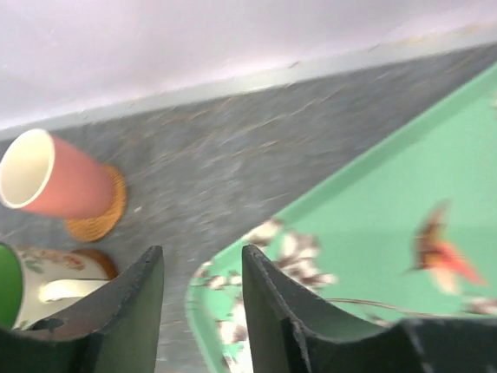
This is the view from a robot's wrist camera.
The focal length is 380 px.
Query: If this photo were printed and then turned round through a half circle, which side would the bare woven coaster at pixel column 89, row 229 be on, left or right?
Result: Right.
Query: Which side of the gripper, left or right, faces toward the small pink cup at pixel column 53, row 182 in the camera image?
Result: Left.
Query: If the photo were rotated 360 degrees, which side would the bare woven coaster at pixel column 89, row 229 end up on, left or right?
Result: Left.
